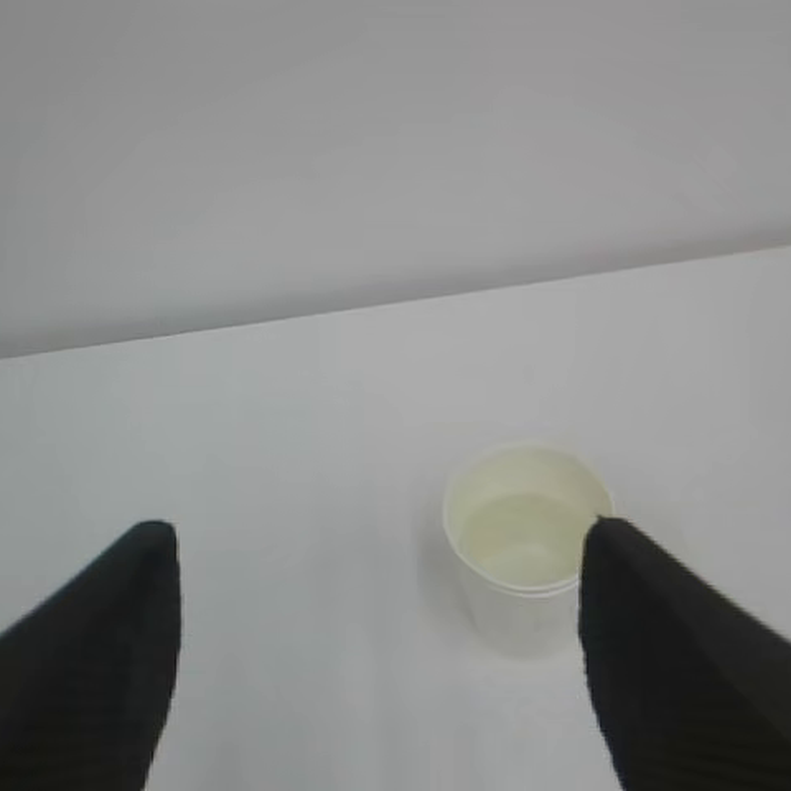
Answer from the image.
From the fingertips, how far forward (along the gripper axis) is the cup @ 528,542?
257 mm in the pointing direction.
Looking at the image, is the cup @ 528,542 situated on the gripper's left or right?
From what I can see, right.
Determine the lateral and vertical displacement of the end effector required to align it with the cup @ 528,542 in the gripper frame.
Move the gripper 80 mm to the right and 161 mm down.
